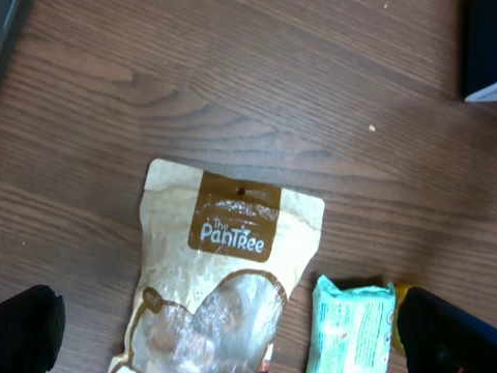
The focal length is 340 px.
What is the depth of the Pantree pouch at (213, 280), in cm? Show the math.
Real size ≈ 12.6 cm
Opposite edges: (142, 267), (287, 295)
Apparent size = √((287 − 142)² + (295 − 267)²) = 148 px
Distance = focal length × real size ÷ apparent size = 340 × 12.6 ÷ 148 = 28.9 cm
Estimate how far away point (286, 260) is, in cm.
28.5
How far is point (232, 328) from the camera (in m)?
0.277
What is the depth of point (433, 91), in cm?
31.7
